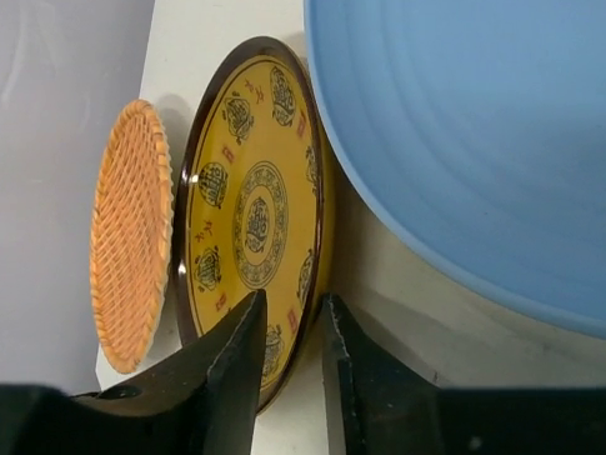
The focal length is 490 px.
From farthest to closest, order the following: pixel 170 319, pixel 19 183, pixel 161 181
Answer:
pixel 19 183, pixel 170 319, pixel 161 181

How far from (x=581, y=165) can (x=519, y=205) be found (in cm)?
1.5

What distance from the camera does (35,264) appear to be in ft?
1.436

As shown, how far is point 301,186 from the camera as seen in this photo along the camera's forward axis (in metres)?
0.185

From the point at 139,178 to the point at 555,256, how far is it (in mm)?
294

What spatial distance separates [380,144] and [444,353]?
0.060m

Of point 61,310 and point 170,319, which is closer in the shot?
point 170,319

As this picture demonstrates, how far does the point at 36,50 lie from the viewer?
0.385m

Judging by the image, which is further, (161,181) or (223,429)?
(161,181)

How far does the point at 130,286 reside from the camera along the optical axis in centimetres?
34.4

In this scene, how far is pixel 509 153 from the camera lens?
4.67 inches

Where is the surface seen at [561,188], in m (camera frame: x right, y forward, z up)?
(0.057, 0.107, 0.009)

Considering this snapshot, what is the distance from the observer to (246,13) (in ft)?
0.798

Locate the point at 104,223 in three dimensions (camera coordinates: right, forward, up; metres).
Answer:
(-0.154, 0.383, 0.003)

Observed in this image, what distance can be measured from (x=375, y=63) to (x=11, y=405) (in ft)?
0.442

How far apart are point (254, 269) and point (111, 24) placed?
0.292 meters

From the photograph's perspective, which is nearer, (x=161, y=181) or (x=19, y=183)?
(x=161, y=181)

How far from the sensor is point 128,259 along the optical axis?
13.92 inches

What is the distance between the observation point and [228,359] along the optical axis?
93mm

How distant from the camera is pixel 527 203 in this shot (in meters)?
0.112

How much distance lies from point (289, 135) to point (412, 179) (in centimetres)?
8.0

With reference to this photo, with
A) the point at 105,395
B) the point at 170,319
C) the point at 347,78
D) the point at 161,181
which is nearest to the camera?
the point at 105,395

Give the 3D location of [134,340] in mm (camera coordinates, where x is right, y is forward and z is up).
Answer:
(-108, 312, -72)
